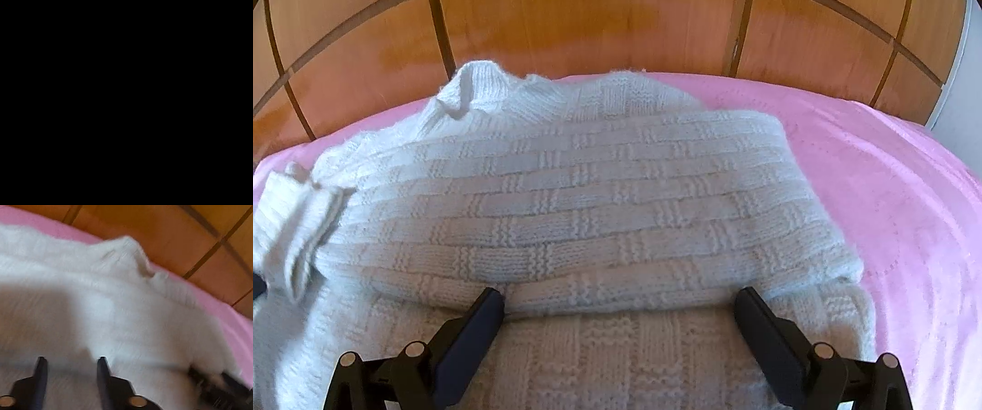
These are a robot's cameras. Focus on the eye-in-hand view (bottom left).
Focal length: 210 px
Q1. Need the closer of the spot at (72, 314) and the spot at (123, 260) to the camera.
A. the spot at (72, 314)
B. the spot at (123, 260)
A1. A

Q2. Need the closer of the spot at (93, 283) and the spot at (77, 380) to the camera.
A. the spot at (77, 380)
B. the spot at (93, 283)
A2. A

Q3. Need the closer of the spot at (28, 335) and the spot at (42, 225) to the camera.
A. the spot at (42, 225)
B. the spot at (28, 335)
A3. B

